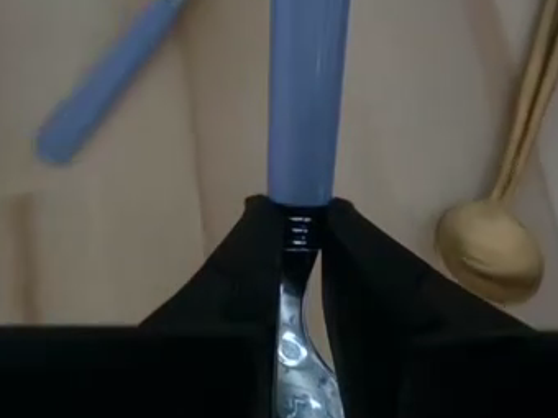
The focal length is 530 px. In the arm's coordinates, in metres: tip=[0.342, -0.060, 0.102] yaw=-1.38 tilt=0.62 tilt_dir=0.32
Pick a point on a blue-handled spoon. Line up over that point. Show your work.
Blue-handled spoon: pixel (314, 18)
Spot straight below the gripper: (312, 255)
Offset right in the picture ~ 0.002 m
Offset up in the picture ~ 0.032 m
Picture right, in the arm's axes = (cos(yaw), sin(yaw)) = (cos(-1.38), sin(-1.38)) = (0.190, -0.982)
Picture up, in the arm's axes = (-sin(yaw), cos(yaw)) = (0.982, 0.190)
Move = offset right * picture right + offset up * picture up = 0.002 * (0.190, -0.982) + 0.032 * (0.982, 0.190) = (0.032, 0.004) m
New position = tip + move = (0.342, -0.060) + (0.032, 0.004) = (0.374, -0.056) m
Length of the move = sqrt(0.032**2 + 0.004**2) = 0.032 m
Lined up to begin with (within 0.02 m)? 0.032 >= 0.02, so no
